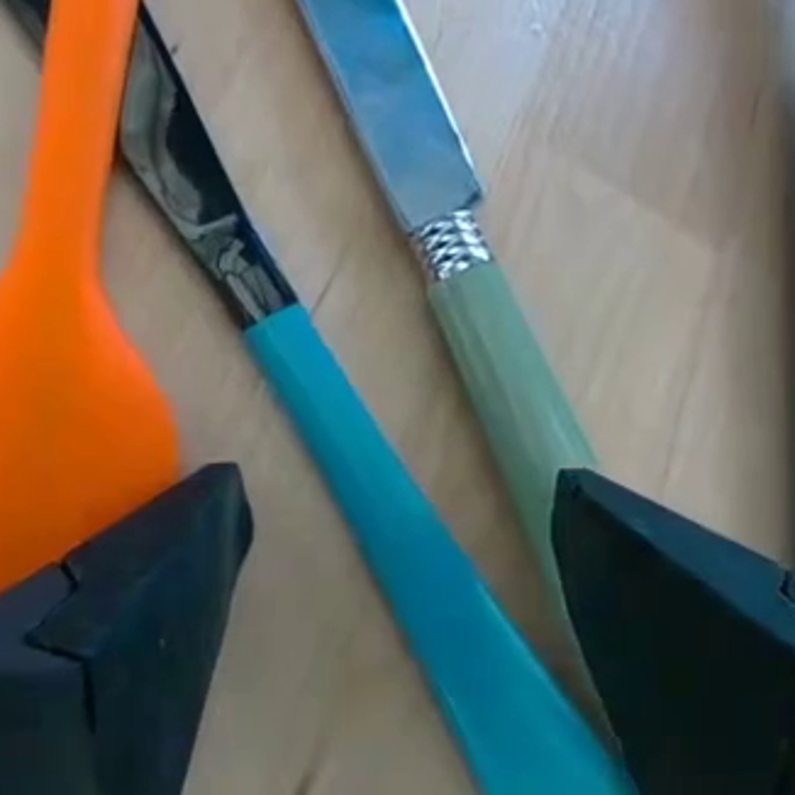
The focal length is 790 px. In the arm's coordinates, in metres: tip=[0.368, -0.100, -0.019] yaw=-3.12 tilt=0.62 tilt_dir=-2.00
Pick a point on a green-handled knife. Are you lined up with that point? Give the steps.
Green-handled knife: at (508, 381)
Where the gripper would land if it went straight down: (390, 501)
Offset right in the picture ≈ 0.013 m
Offset up in the picture ≈ 0.015 m
Picture right, in the arm's axes = (cos(yaw), sin(yaw)) = (cos(-3.12), sin(-3.12)) = (-1.000, -0.022)
Picture up, in the arm's axes = (-sin(yaw), cos(yaw)) = (0.022, -1.000)
Move = offset right · picture right + offset up · picture up = 0.013 · (-1.000, -0.022) + 0.015 · (0.022, -1.000) = (-0.013, -0.015) m
New position = tip + move = (0.368, -0.100) + (-0.013, -0.015) = (0.355, -0.115) m
Length of the move = √((-0.013)² + (-0.015)²) = 0.01985 m
Lined up (within 0.02 m)? 0.01985 < 0.02, so yes
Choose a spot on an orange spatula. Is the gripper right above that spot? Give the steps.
Orange spatula: at (28, 381)
Where the gripper would land if it went straight down: (390, 501)
Offset right in the picture ≈ -0.048 m
Offset up in the picture ≈ 0.013 m
Picture right, in the arm's axes = (cos(yaw), sin(yaw)) = (cos(-3.12), sin(-3.12)) = (-1.000, -0.022)
Picture up, in the arm's axes = (-sin(yaw), cos(yaw)) = (0.022, -1.000)
Move = offset right · picture right + offset up · picture up = -0.048 · (-1.000, -0.022) + 0.013 · (0.022, -1.000) = (0.048, -0.012) m
New position = tip + move = (0.368, -0.100) + (0.048, -0.012) = (0.416, -0.112) m
Length of the move = √(0.048² + (-0.012)²) = 0.049 m
Lined up (within 0.02 m)? 0.049 ≥ 0.02, so no
